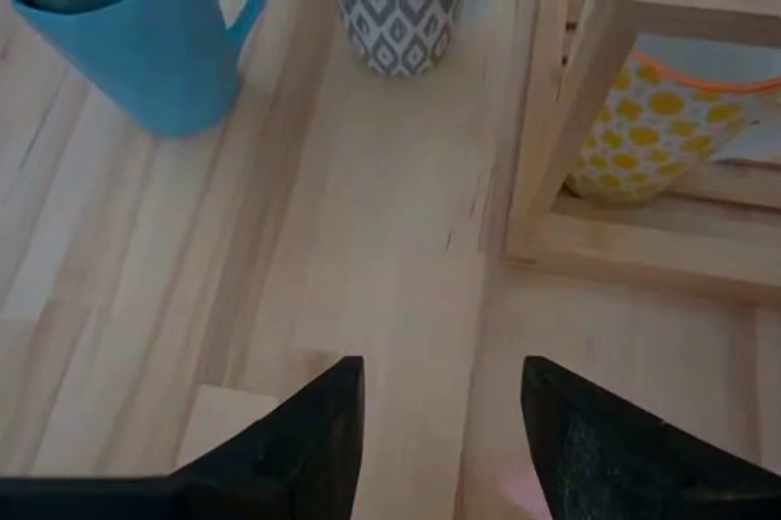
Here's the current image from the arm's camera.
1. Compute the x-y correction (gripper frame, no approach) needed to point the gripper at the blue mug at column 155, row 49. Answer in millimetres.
In the tool frame, pointing the fingers straight at the blue mug at column 155, row 49 calls for a shift of 126 millimetres to the left and 81 millimetres up.
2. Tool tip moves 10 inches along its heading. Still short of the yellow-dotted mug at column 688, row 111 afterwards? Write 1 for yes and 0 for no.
0
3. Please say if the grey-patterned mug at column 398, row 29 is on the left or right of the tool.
Left, no doubt.
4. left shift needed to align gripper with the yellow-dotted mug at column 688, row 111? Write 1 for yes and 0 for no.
0
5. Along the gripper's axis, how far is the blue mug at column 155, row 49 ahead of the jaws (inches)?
7 inches along the approach axis.
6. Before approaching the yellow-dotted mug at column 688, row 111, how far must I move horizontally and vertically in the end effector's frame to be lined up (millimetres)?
The in-plane displacement from the gripper axis to the yellow-dotted mug at column 688, row 111 amounts to 92 millimetres to the right and 54 millimetres up.
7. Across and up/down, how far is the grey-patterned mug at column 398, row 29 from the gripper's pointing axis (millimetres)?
Shift 14 millimetres to the left and 94 millimetres up.
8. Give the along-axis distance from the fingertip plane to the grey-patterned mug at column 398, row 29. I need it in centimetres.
21 centimetres ahead.
